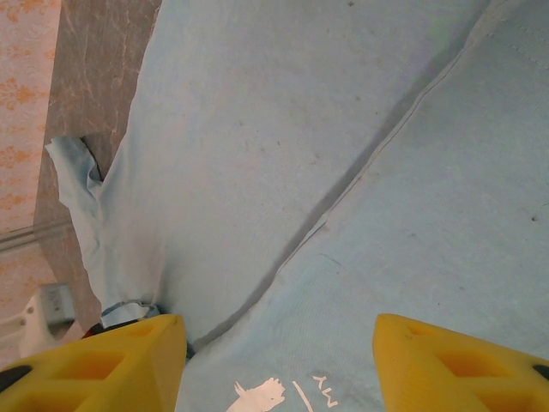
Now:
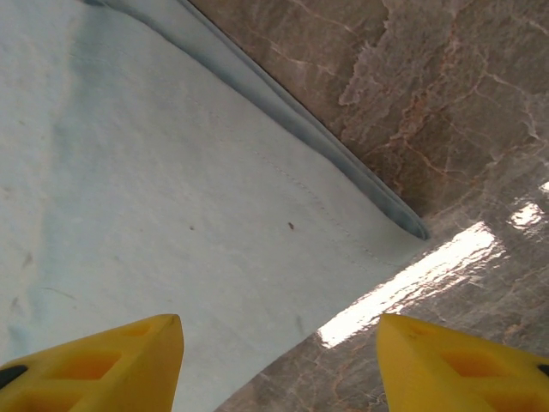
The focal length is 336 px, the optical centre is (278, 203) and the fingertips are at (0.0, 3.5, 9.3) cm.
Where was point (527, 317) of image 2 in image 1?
out of view
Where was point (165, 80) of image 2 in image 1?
out of view
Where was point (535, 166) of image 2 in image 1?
out of view
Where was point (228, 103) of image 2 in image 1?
out of view
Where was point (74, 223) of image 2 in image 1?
[376, 195]
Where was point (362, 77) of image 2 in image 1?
out of view
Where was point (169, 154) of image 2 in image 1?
[539, 139]
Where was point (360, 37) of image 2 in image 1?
out of view
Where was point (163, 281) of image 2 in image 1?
[463, 268]
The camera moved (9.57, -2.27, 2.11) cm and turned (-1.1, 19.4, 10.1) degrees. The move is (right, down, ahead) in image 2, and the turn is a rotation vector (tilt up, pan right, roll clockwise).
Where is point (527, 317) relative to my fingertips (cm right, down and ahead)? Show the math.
In image 1: out of view, so can't triangulate
Estimated depth ~ 12.1 cm
Right of the camera ~ 9.1 cm
Down from the camera ~ 4.2 cm
From the fingertips = (right, down, depth) - fingertips = (9.1, 4.2, 12.1) - (0.0, 3.5, 9.3) = (9.1, 0.7, 2.8) cm
Would the fingertips close on that exact spot? no
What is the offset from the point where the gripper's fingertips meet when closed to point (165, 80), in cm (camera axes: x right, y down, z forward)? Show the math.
In image 1: out of view, so can't triangulate
Estimated depth ~ 12.9 cm
Right of the camera = (x - centre x) * depth / focal length = (165 - 278) * 12.9 / 336 = -4.3 cm
Down from the camera = (y - centre y) * depth / focal length = (80 - 203) * 12.9 / 336 = -4.7 cm
From the fingertips = (right, down, depth) - fingertips = (-4.3, -4.7, 12.9) - (0.0, 3.5, 9.3) = (-4.3, -8.2, 3.6) cm
Would the fingertips close on that exact spot? no
